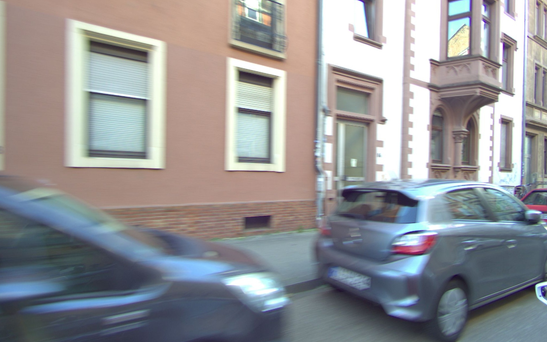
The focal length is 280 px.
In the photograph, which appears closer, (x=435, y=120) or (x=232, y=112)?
(x=232, y=112)

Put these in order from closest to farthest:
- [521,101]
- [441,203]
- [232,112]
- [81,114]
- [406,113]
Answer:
1. [441,203]
2. [81,114]
3. [232,112]
4. [406,113]
5. [521,101]

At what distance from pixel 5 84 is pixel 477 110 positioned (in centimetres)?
1378

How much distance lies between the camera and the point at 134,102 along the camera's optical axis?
533 cm

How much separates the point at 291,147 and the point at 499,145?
1177 cm

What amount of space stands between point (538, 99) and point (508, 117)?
3843mm

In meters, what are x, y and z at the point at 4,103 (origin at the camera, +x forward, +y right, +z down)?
(4.14, -3.91, -0.95)

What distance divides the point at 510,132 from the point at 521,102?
1.81m

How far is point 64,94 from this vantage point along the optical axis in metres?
4.49

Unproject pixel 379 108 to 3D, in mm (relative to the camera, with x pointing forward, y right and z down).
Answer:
(8280, 3124, -1756)

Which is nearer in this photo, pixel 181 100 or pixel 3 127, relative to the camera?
pixel 3 127

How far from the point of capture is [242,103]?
6.29 metres

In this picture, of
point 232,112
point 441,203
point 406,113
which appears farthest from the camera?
point 406,113

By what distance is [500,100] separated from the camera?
40.9ft

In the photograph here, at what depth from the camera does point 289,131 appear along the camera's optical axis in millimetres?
6715

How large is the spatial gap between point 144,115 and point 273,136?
2708mm

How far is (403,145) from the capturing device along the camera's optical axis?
28.6 ft

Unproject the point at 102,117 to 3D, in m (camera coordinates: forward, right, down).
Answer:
(5.04, -3.03, -0.92)

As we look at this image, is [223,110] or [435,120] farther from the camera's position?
[435,120]

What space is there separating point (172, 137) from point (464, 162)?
1110 cm

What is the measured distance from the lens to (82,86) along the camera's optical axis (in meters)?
4.78

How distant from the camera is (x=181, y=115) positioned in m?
5.43

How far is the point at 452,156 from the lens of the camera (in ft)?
33.1
